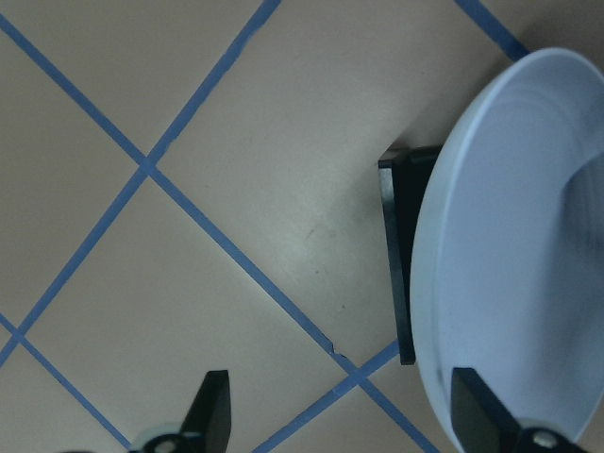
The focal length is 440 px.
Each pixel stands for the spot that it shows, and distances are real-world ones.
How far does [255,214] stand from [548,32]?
223 mm

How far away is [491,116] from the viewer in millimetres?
192

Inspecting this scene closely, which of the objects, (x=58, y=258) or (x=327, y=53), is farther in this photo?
(x=58, y=258)

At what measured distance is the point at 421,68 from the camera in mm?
279

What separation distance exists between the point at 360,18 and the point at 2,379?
47.6 cm

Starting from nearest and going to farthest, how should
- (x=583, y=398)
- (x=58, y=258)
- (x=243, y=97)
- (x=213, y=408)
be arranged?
(x=213, y=408) < (x=583, y=398) < (x=243, y=97) < (x=58, y=258)

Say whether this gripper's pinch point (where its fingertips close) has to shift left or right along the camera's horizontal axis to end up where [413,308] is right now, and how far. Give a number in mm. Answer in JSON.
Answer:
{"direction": "right", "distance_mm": 32}

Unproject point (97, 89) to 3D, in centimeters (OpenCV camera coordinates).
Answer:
(-15.9, -10.7, 33.6)

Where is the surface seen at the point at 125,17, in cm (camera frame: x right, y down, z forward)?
(-12.9, -15.3, 31.7)

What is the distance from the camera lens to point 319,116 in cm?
30.2

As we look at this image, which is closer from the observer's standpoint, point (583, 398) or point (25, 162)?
point (583, 398)

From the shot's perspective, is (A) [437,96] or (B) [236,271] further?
(B) [236,271]

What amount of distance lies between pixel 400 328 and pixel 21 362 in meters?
0.391

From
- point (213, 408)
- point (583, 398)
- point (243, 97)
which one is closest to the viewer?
point (213, 408)

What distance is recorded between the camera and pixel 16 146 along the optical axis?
1.203 feet

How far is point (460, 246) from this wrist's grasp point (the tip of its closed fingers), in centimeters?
8.9

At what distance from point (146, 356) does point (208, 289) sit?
0.095 meters

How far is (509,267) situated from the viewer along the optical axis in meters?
0.230

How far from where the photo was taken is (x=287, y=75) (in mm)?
300

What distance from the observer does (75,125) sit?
13.72 inches

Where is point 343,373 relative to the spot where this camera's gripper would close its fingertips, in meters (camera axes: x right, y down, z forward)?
(0.018, 0.058, 0.187)

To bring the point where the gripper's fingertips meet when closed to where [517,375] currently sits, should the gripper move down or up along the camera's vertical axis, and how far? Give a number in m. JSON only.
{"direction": "down", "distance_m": 0.022}

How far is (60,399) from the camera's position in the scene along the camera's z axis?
0.429 m

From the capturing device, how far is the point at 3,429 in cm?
46.1

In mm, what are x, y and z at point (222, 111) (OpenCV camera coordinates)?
(-60, -84, 317)

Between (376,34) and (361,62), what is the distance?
0.062 feet

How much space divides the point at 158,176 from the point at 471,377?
277mm
